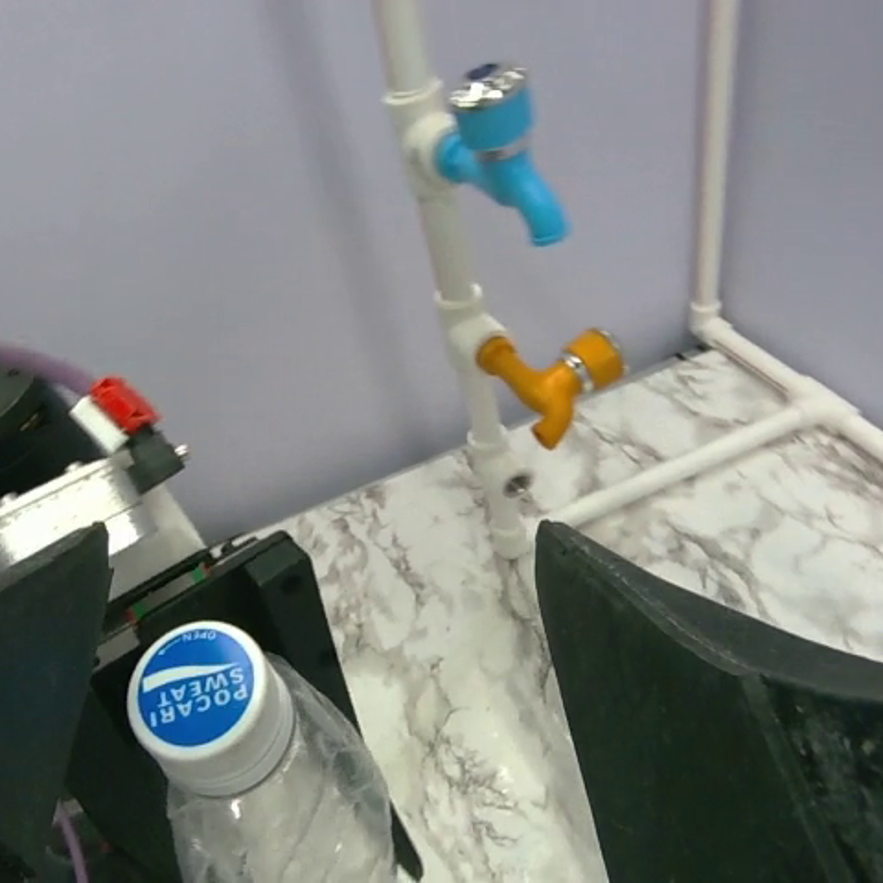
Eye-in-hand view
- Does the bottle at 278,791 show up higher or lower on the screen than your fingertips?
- lower
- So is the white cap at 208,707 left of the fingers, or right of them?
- left
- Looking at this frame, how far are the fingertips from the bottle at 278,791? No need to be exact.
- 5 centimeters
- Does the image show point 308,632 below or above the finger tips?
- below
